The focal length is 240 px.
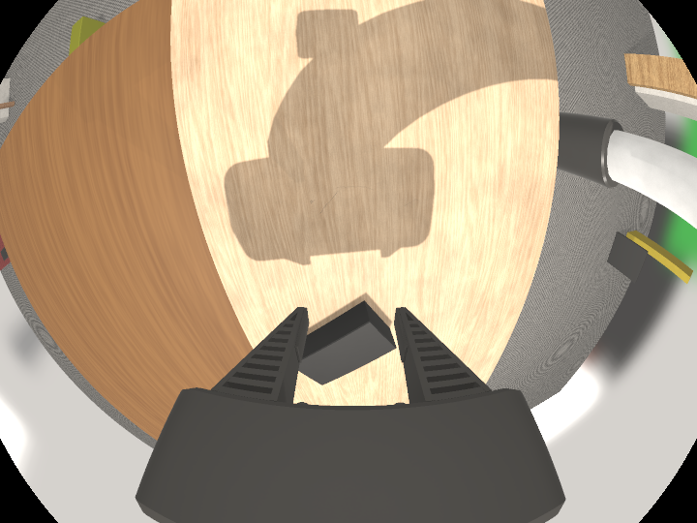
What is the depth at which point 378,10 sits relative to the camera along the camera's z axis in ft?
0.331

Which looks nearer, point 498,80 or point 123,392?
point 498,80

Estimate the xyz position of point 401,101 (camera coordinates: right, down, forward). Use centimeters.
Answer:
(3.6, -10.9, 13.8)

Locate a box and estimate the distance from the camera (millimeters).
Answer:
[346, 344], 200 millimeters

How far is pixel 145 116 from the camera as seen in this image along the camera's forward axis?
113 millimetres

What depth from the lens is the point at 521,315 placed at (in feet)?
5.240

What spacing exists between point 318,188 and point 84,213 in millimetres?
240

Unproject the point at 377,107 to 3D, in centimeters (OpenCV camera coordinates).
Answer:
(1.9, -10.3, 13.9)

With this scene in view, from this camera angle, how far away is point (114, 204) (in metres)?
0.139

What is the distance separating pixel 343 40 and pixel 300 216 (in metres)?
0.130

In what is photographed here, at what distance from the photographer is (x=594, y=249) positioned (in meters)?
1.404

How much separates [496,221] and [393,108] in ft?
0.437

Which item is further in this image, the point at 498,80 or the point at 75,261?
the point at 75,261

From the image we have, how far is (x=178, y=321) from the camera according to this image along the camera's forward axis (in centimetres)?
20.5

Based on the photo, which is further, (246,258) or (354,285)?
(354,285)

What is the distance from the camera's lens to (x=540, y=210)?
0.625 ft

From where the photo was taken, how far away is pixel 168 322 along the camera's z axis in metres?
0.205

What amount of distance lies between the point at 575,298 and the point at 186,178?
290.4 centimetres
